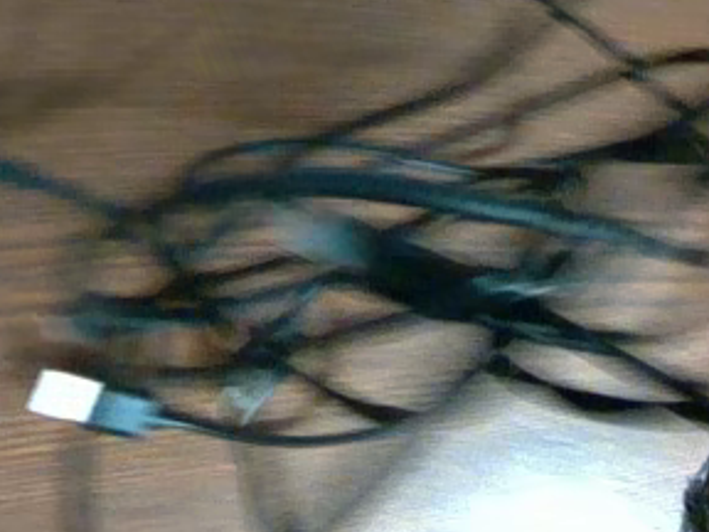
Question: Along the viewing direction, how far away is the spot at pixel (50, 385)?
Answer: 21.8 cm

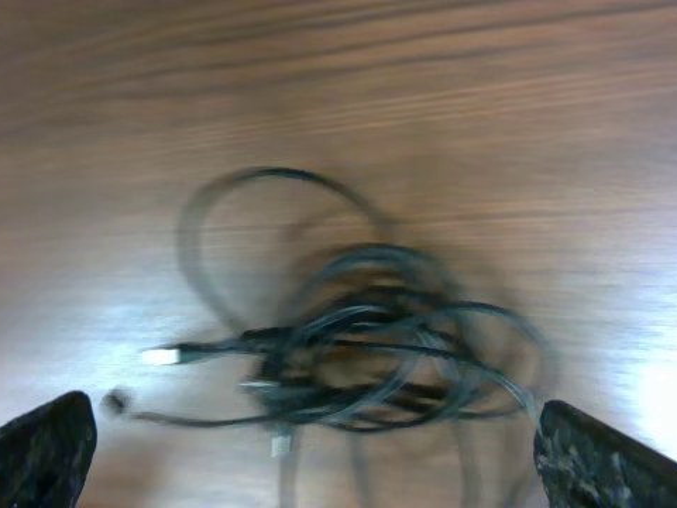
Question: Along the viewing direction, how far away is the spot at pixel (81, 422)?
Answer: 8.7 cm

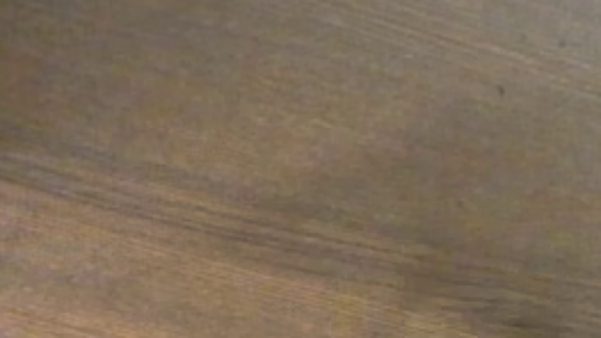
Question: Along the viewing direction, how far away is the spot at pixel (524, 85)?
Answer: 47.6 cm

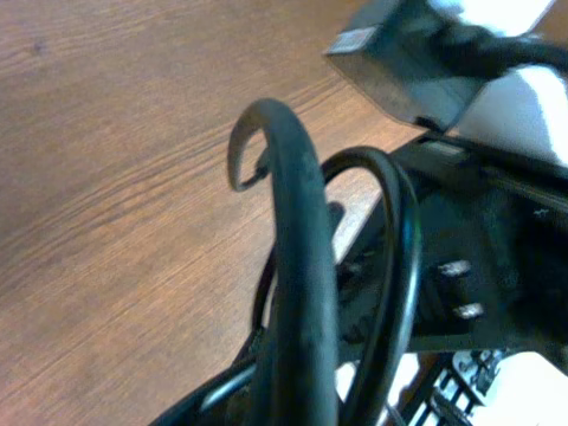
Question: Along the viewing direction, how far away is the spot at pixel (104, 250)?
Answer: 33.2 cm

